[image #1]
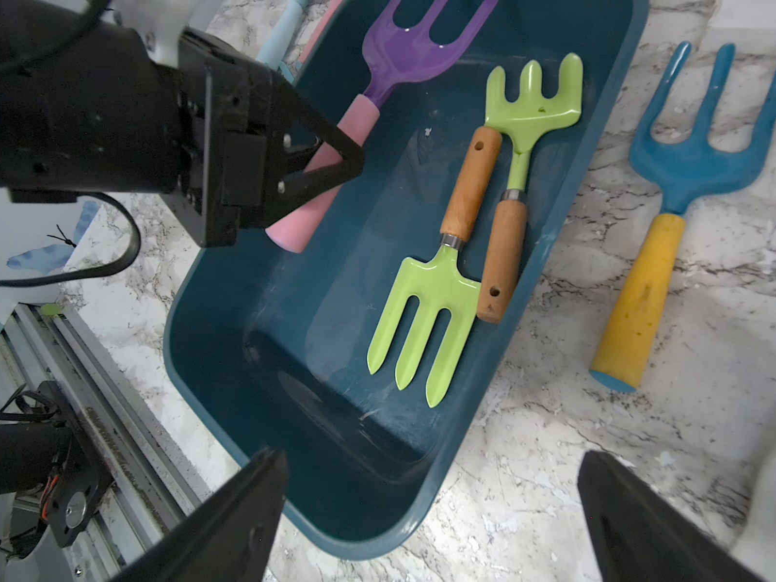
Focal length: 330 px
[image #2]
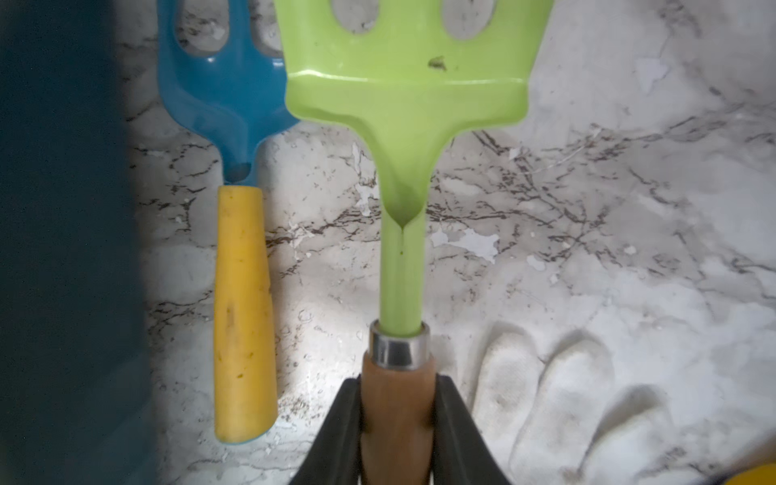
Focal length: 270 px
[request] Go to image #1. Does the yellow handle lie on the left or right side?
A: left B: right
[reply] B
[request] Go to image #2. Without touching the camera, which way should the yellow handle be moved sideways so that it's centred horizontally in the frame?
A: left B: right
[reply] B
